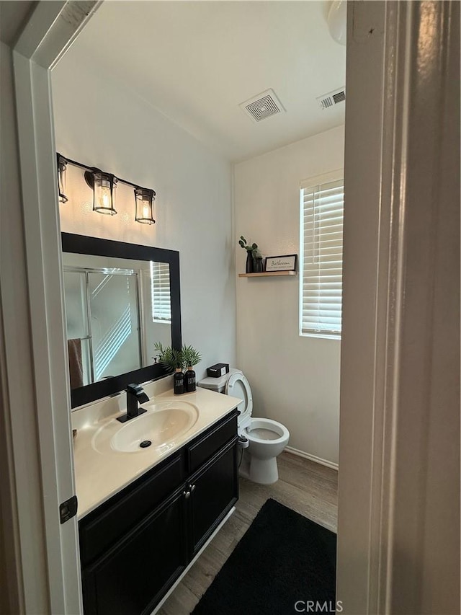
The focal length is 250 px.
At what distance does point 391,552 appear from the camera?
1.01 feet

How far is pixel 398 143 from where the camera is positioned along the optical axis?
0.28 meters

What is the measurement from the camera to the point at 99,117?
1.41 m

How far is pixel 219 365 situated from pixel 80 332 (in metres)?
1.16

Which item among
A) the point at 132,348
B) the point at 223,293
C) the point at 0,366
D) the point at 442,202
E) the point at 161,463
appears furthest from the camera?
the point at 223,293

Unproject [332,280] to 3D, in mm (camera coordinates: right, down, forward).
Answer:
(828, -216, 2051)

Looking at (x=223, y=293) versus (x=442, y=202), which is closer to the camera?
(x=442, y=202)

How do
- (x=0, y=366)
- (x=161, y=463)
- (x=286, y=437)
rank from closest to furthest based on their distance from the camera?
(x=0, y=366) < (x=161, y=463) < (x=286, y=437)

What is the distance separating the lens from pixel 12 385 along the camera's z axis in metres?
0.60

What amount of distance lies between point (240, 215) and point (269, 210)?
0.29 m

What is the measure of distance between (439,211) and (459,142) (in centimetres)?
6

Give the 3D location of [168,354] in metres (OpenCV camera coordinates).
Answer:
(-0.44, 0.33, 1.79)

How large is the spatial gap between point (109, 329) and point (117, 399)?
42 centimetres

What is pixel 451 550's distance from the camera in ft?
0.87

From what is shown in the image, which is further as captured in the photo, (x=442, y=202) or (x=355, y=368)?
(x=355, y=368)

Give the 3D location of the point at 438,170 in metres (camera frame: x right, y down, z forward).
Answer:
(0.22, -0.14, 0.26)

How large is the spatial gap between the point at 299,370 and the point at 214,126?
6.80ft

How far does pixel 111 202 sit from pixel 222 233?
1.11 m

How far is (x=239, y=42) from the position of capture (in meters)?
1.26

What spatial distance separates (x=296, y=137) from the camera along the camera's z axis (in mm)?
2045

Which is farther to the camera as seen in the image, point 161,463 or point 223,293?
point 223,293

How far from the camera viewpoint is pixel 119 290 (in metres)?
1.56

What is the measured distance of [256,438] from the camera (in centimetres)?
198
